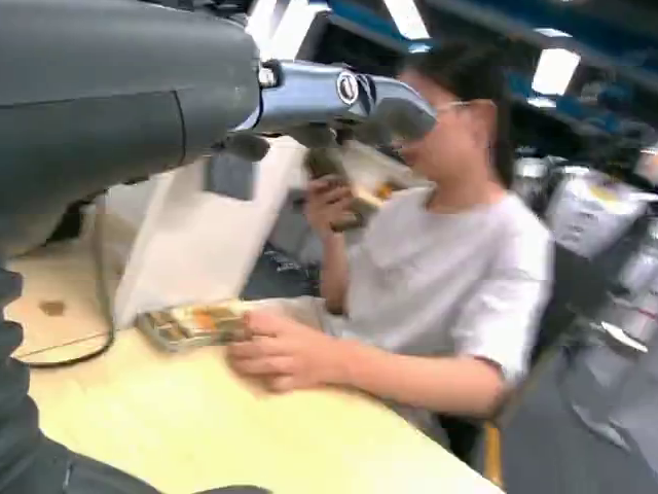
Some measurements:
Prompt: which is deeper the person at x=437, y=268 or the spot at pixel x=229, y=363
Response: The person at x=437, y=268 is further away.

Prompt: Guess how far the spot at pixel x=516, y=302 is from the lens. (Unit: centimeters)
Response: Looks like 58.6 centimeters.

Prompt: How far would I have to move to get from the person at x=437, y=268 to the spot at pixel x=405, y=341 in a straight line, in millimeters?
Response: Close to 121 millimeters.

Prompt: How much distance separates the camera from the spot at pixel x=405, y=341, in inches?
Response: Somewhere near 26.5 inches.

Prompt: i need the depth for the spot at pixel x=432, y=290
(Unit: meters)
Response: Close to 0.665 meters.

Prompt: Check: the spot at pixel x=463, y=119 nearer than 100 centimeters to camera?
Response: Yes

